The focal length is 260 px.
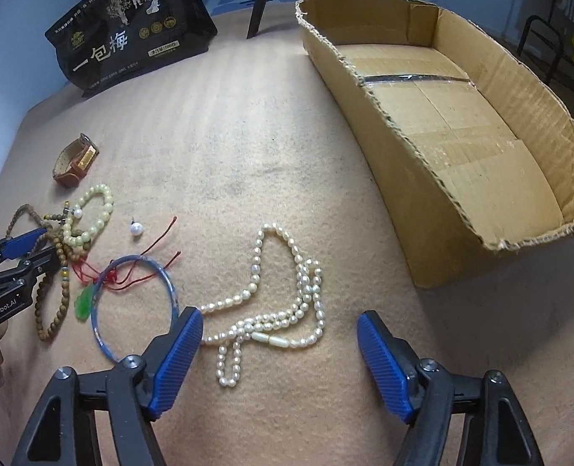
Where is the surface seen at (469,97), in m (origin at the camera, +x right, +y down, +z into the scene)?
(0.170, -0.126, 0.170)

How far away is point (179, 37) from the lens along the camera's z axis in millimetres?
238

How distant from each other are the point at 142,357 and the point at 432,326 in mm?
131

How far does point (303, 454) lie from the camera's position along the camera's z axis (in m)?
0.093

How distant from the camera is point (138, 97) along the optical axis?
0.782 ft

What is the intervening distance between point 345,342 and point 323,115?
0.499 ft

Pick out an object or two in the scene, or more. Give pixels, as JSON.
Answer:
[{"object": "pearl necklace", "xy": [275, 307]}]

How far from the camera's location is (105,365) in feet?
0.393

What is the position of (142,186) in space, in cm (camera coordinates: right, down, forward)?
(-11.0, -3.7, 17.3)

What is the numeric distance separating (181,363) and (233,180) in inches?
4.52

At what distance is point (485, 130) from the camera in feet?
0.498

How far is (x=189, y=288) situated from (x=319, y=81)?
0.634ft

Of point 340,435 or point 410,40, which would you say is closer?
point 340,435

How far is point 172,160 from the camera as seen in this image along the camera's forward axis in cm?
17.9

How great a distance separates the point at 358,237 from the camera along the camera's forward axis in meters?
0.135

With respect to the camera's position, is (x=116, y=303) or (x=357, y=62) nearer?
(x=116, y=303)

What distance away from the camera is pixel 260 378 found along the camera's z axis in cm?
11.2

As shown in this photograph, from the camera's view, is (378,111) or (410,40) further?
(410,40)
